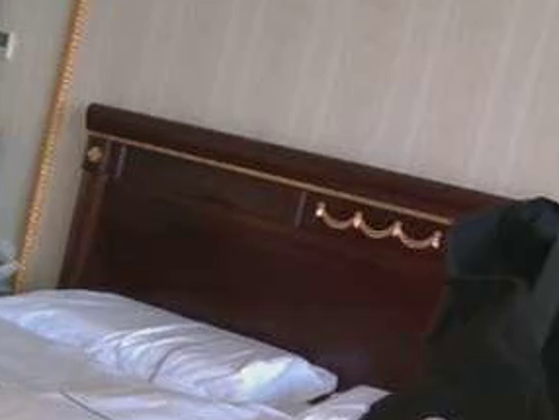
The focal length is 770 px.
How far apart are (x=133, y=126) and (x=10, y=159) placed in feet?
1.790

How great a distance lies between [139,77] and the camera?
244.9 centimetres

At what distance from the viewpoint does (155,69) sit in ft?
7.953

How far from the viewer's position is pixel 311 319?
6.652 feet

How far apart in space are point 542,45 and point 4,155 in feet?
5.660

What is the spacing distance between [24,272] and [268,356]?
3.436 ft

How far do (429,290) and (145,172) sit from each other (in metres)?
0.918

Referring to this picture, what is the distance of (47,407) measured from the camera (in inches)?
46.07

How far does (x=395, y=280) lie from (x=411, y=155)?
1.076ft

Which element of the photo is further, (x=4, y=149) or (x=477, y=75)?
(x=4, y=149)

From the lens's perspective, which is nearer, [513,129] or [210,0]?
[513,129]

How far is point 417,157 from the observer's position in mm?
1984

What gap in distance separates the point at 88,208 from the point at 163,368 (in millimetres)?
787

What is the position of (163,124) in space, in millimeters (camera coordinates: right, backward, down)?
(-315, -2297, -235)

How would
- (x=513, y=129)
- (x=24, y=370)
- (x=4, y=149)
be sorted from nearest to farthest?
(x=24, y=370) → (x=513, y=129) → (x=4, y=149)

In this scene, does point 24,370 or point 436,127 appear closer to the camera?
point 24,370

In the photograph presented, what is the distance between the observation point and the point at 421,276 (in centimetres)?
188.9

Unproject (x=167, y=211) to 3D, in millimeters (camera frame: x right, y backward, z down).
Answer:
(-309, -2280, 11)

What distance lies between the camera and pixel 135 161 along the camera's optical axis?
2347 mm

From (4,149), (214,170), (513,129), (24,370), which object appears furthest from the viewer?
(4,149)

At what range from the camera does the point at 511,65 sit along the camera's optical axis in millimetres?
1896

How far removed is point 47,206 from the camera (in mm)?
2562

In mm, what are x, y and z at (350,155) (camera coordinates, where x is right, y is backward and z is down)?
(194, -2076, -143)
